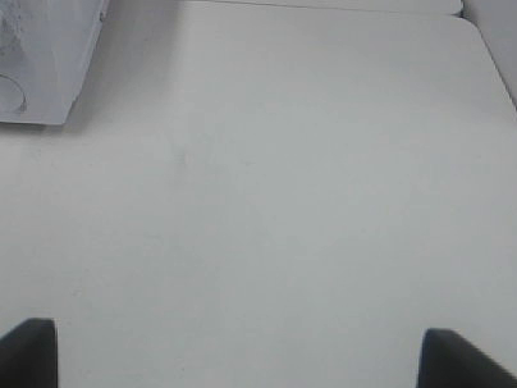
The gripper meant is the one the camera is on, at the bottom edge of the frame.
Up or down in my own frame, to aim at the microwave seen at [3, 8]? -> up
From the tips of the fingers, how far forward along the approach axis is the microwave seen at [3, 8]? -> ~14.1 in
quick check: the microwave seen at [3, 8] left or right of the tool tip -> left
